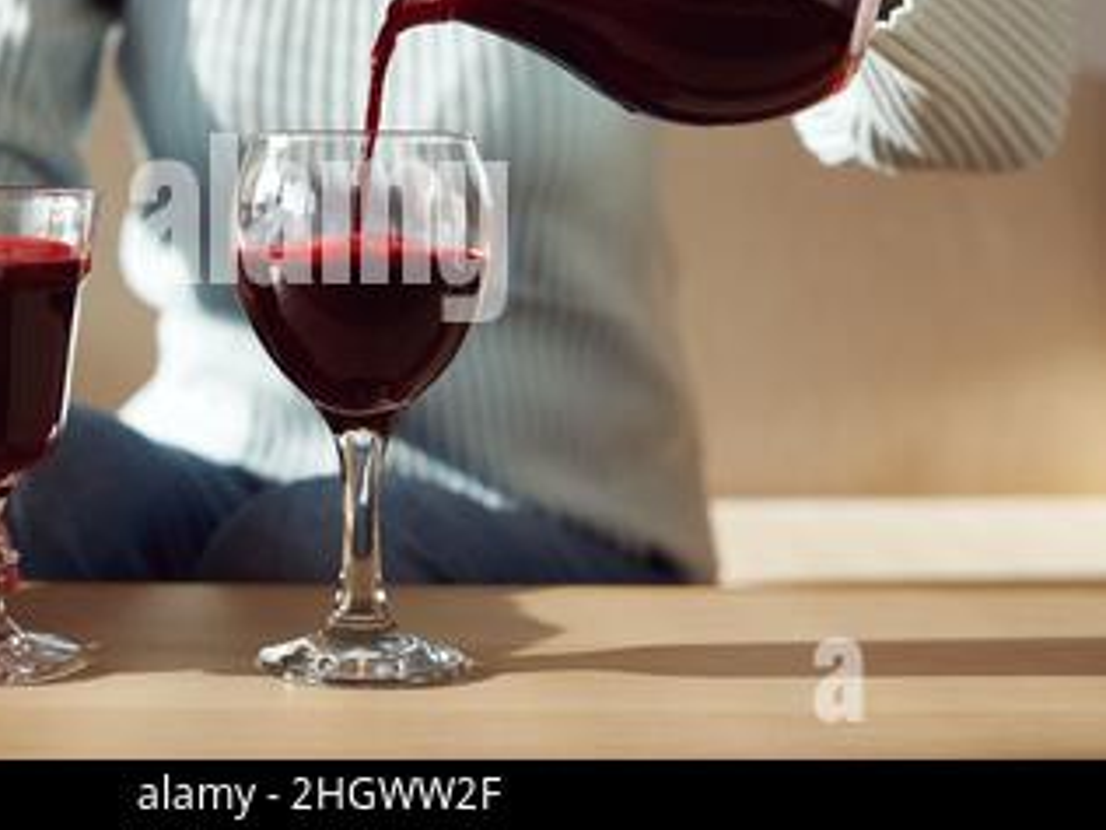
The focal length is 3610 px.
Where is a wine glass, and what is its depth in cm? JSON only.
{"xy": [362, 337], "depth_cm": 117.2}
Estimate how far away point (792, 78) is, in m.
1.22
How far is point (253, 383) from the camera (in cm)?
164.5
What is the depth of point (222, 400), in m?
1.65
